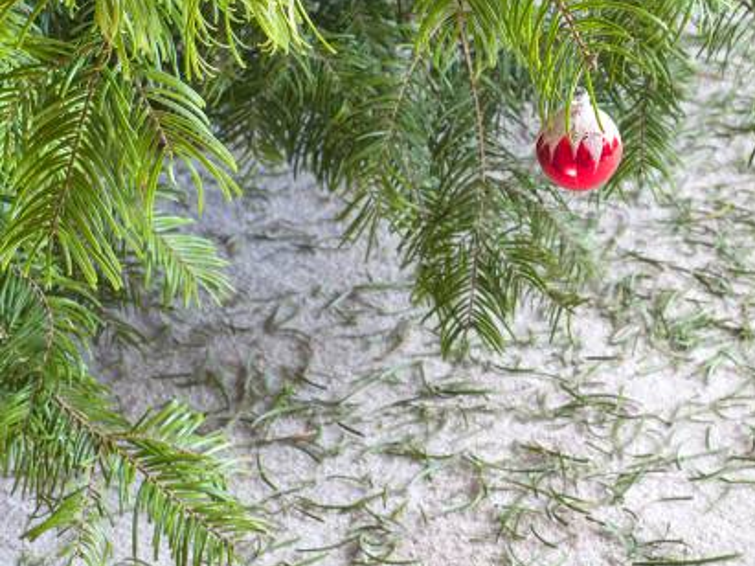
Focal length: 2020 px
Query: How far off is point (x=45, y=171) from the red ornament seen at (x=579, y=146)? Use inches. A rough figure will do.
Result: 13 in.
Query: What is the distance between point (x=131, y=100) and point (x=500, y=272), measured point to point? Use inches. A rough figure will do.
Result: 17 in.
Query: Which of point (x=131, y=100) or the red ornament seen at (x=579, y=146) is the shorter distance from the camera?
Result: Point (x=131, y=100).
